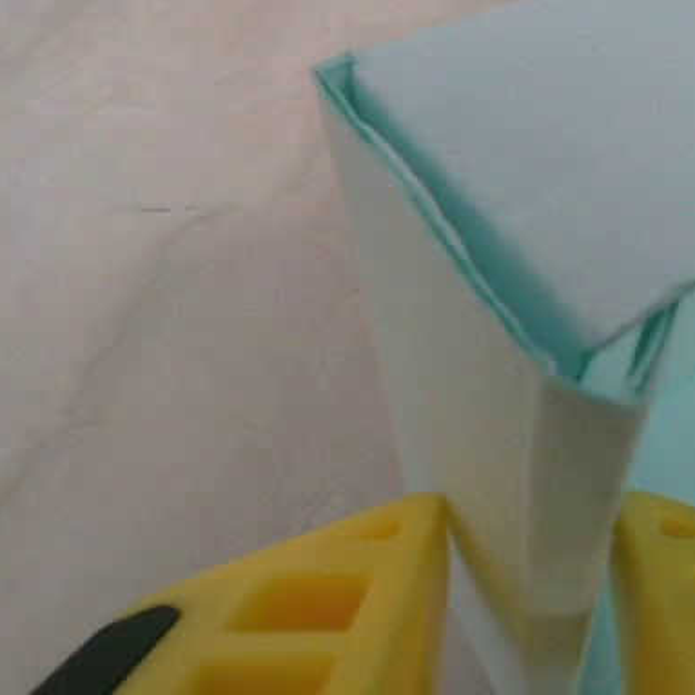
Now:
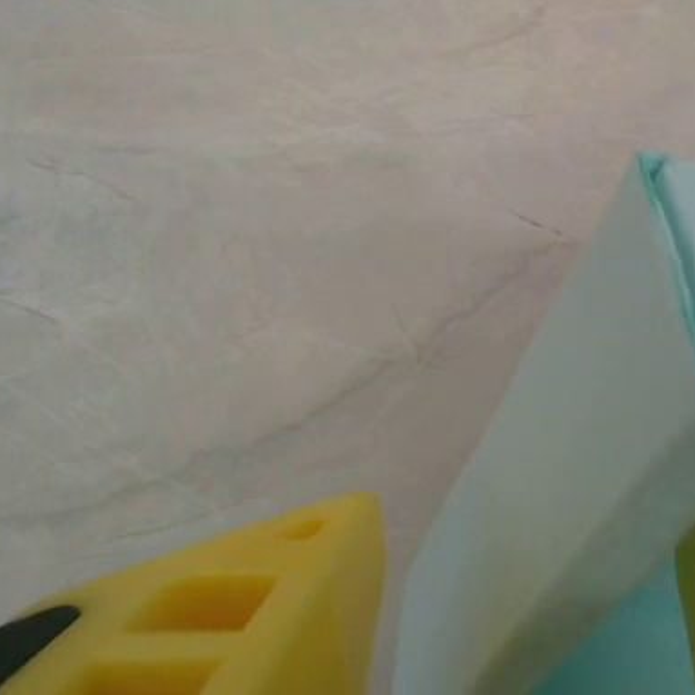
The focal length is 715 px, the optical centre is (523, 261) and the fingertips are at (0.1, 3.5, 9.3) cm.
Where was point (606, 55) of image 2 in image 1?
out of view
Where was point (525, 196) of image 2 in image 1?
[143, 185]
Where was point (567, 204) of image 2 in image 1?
[191, 171]
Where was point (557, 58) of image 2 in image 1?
[135, 15]
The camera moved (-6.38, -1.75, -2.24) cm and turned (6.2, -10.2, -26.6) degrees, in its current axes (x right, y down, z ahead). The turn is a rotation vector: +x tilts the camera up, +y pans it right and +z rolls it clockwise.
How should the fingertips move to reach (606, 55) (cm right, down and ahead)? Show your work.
Match in image 1: out of view, so can't triangulate
Depth ≈ 32.5 cm
Right of the camera = (x − centre x) × depth ÷ focal length = (606 − 523) × 32.5 ÷ 715 = 3.8 cm
Down from the camera = (y − centre y) × depth ÷ focal length = (55 − 261) × 32.5 ÷ 715 = -9.4 cm
Offset = (right, down, depth) − fingertips = (3.8, -9.4, 32.5) − (0.1, 3.5, 9.3) = (3.7, -12.9, 23.2) cm
Would the fingertips close on that exact spot? no
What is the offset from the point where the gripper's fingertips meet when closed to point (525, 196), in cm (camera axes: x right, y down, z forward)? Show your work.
Match in image 1: (143, 185)
Lens distortion: small
With the camera's turn undone = (143, 185) rotated by (-6.2, 10.2, 26.6) degrees = (344, 142)
Parallax in x = 344 − 525 = -181 px
Pixels from centre = 344 − 523 = -179 px
Depth = (focal length × move right − pixels from centre × move ahead) ÷ parallax = (715 × (-6.38) − (-179) × (-2.24)) ÷ (-181) = (-4561.7 − 400.96) ÷ (-181) = -4962.66 ÷ (-181) = 27.4 cm
Right of the camera = (x − centre x) × depth ÷ focal length = (525 − 523) × 27.4 ÷ 715 = 0.1 cm
Down from the camera = (y − centre y) × depth ÷ focal length = (196 − 261) × 27.4 ÷ 715 = -2.5 cm
Offset = (right, down, depth) − fingertips = (0.1, -2.5, 27.4) − (0.1, 3.5, 9.3) = (0.0, -6.0, 18.1) cm
Would the fingertips close on that exact spot? no
